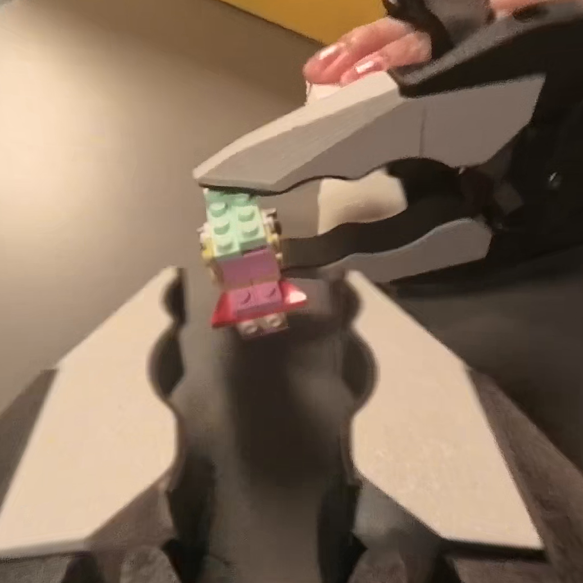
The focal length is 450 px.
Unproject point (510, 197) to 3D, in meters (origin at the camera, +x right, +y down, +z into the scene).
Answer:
(0.078, -0.033, 0.169)

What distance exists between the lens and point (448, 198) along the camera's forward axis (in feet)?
0.56

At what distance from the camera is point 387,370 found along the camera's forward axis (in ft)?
0.31

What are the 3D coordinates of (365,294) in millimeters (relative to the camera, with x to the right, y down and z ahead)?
(19, 1, 119)

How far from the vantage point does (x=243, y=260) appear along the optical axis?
5.24 inches

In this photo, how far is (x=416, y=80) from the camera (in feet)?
0.41

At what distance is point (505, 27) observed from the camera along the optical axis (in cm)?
12.5

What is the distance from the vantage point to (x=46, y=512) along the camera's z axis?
0.06m

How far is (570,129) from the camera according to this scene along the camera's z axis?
0.467ft

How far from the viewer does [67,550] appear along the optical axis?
5.8 cm

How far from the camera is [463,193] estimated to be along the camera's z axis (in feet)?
0.61
